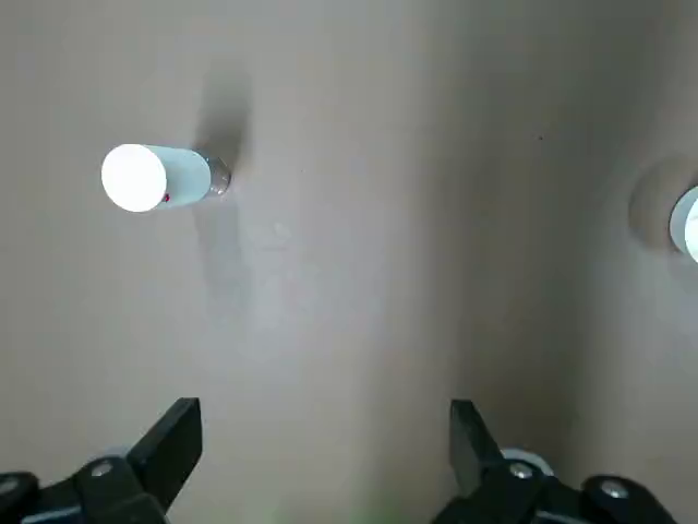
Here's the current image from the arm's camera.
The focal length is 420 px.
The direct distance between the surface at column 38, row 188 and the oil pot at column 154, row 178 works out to 30 cm.
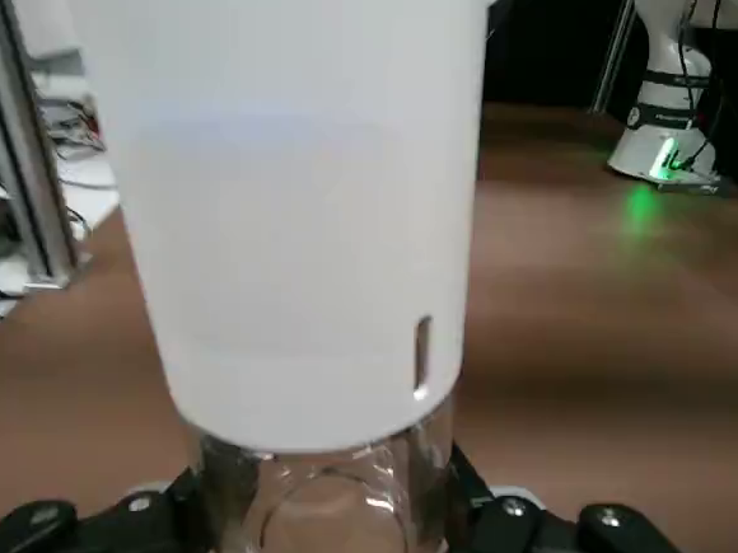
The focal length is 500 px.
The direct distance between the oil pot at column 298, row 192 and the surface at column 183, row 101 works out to 2 cm.
